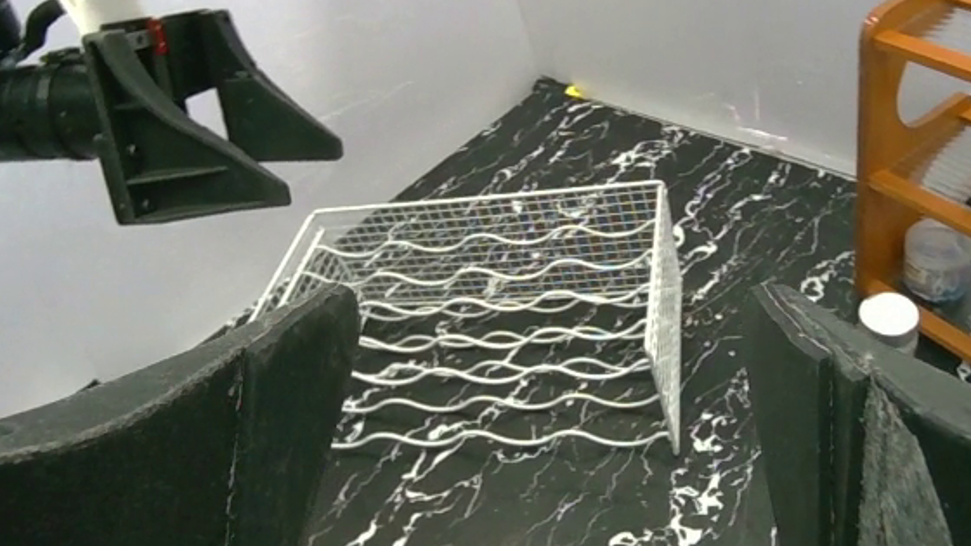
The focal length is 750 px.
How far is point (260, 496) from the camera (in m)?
0.104
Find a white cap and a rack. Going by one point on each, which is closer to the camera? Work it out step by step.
White cap: pixel (888, 312), depth: about 43.6 cm
Rack: pixel (484, 274), depth: about 88.1 cm
Compare the depths: 43.6 < 88.1
Closer to the camera: white cap
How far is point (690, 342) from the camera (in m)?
0.745
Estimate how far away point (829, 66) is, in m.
0.852
